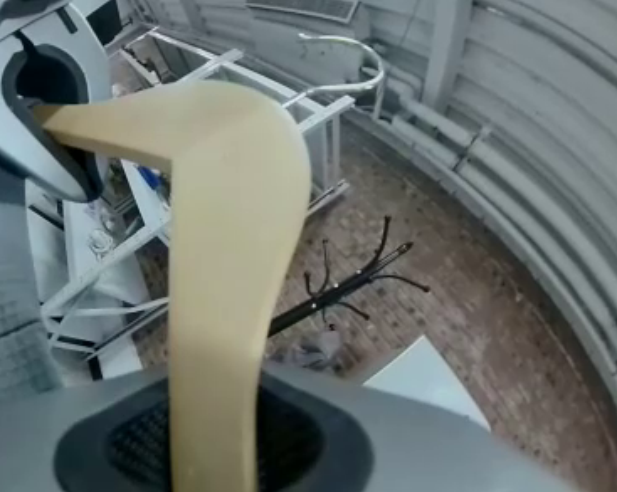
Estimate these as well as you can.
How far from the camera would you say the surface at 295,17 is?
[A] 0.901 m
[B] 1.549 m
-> B
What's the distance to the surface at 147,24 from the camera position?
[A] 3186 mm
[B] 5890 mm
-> A
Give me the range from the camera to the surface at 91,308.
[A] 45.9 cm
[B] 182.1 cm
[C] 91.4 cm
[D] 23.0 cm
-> C
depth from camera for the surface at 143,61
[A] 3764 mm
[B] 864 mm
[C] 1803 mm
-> C
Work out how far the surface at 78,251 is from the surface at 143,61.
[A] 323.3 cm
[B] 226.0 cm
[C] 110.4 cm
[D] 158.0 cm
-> B
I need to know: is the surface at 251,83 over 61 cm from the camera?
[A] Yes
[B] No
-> A
